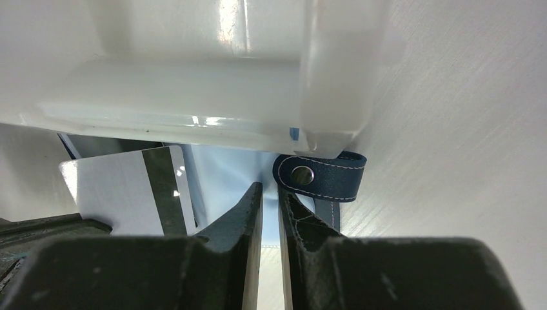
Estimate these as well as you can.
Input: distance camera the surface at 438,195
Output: 13.9 cm
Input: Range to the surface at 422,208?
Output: 14.6 cm
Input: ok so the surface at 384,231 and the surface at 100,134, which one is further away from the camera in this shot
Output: the surface at 384,231
